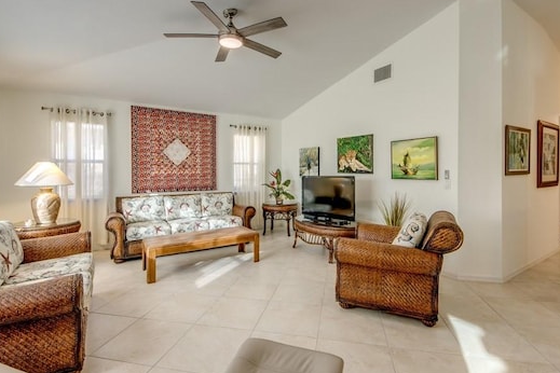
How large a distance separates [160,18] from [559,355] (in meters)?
4.29

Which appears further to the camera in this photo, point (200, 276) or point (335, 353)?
point (200, 276)

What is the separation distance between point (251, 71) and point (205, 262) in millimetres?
2889

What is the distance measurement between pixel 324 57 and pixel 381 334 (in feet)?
11.7

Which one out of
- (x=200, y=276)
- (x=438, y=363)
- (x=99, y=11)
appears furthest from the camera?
(x=200, y=276)

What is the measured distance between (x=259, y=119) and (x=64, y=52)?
136 inches

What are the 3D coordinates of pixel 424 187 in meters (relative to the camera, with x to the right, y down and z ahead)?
(1.89, 0.00, 3.53)

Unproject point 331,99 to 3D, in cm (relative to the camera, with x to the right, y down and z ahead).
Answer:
(95, -161, 492)

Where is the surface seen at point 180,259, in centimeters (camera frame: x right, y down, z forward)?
(-144, 105, 398)

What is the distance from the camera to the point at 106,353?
1.94 meters

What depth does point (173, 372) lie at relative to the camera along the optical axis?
5.75 ft

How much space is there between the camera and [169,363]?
1832mm

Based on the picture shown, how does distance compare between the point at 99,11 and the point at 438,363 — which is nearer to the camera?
the point at 438,363

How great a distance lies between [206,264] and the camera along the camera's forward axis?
12.2ft

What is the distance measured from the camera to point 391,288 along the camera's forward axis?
2290 millimetres

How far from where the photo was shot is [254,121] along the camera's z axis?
5.75m

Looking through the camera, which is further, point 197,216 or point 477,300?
point 197,216

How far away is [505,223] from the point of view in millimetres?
3085

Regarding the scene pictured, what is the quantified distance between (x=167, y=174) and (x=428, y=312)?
4.33m

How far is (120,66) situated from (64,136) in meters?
1.49

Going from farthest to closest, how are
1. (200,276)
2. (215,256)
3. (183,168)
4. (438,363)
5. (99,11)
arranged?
(183,168) > (215,256) > (200,276) > (99,11) > (438,363)

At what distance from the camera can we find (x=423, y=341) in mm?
2051

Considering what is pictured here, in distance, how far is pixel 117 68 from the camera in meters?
3.47
